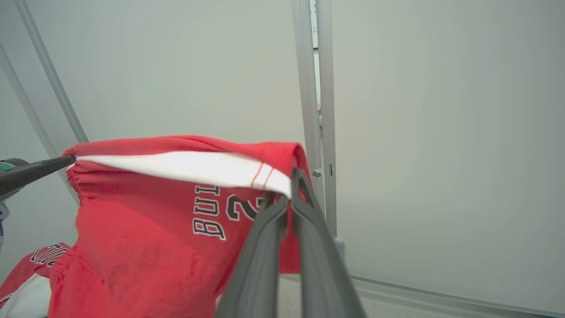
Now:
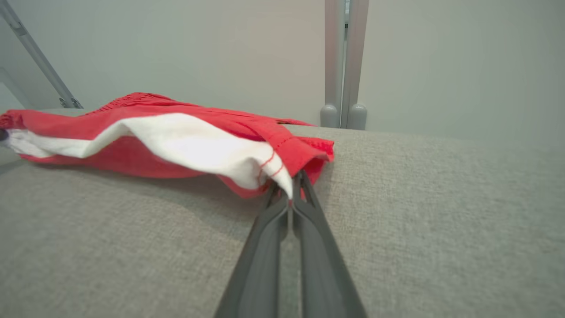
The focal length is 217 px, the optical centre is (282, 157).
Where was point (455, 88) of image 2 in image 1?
[394, 228]
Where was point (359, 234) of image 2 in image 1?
out of view
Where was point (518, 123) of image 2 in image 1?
[443, 252]
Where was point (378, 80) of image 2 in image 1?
[343, 219]
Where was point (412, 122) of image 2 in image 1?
[371, 246]
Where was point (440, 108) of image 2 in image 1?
[387, 239]
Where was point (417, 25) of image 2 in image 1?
[361, 192]
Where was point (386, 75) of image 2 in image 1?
[347, 217]
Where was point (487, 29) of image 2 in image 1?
[405, 198]
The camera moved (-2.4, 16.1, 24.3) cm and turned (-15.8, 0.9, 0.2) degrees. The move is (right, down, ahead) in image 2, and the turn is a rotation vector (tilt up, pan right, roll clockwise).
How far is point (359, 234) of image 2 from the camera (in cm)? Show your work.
Same point in image 1: out of view, so can't triangulate
Depth ≈ 12.3 cm
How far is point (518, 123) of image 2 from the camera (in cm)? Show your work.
Same point in image 1: (443, 252)
Lens distortion: too large to triangulate
Depth ≈ 40.9 cm
